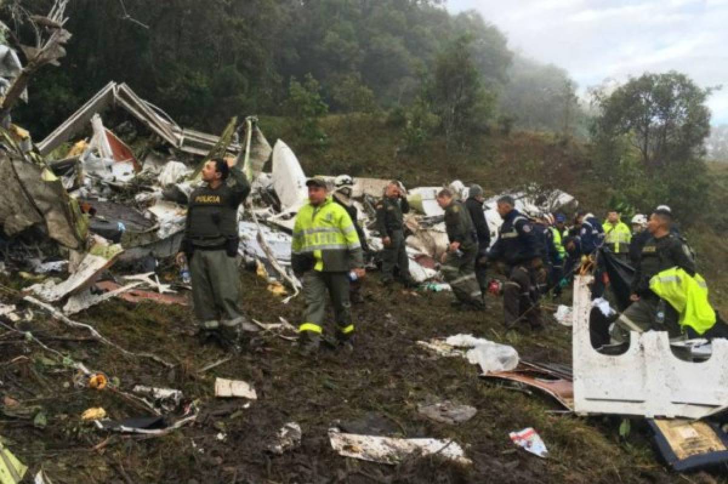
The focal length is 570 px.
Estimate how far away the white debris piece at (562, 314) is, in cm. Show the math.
Edges: (563, 304), (563, 325)
True size: about 27.8 cm
Apparent size = 325 - 304 = 21 px
Distance from the camera = focal length * true size / apparent size = 570 * 27.8 / 21 = 754.6 cm
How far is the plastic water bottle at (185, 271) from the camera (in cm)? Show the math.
Edges: (183, 257), (186, 284)
True size: about 31.4 cm
Apparent size = sqrt((186 - 183)^2 + (284 - 257)^2) = 27 px
Distance from the camera = focal length * true size / apparent size = 570 * 31.4 / 27 = 662.9 cm
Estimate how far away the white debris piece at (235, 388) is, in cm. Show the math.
Edges: (214, 387), (255, 390)
True size: about 26.9 cm
Apparent size = sqrt((255 - 214)^2 + (390 - 387)^2) = 41 px
Distance from the camera = focal length * true size / apparent size = 570 * 26.9 / 41 = 374.0 cm
